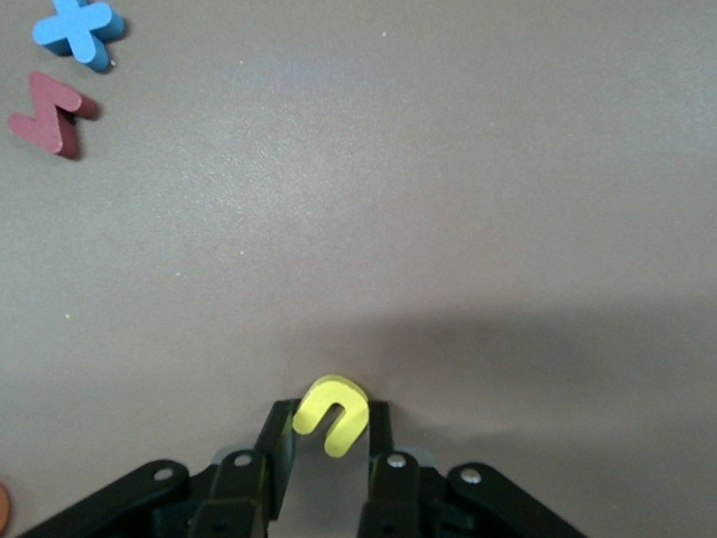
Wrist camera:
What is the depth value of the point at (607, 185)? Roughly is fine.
15 centimeters
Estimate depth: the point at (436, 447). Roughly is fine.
16 centimeters
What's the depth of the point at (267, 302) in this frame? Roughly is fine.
16 centimeters
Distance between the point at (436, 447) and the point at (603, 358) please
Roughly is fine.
7 centimeters
